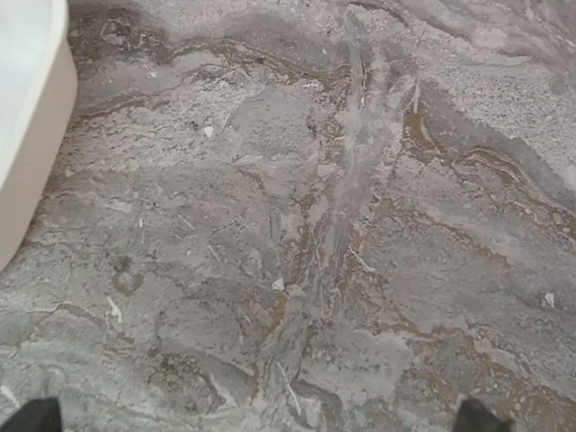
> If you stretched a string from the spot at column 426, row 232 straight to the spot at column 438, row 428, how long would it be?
3.5 inches
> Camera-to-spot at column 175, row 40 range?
10.3 inches
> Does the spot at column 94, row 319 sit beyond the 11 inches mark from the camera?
nope
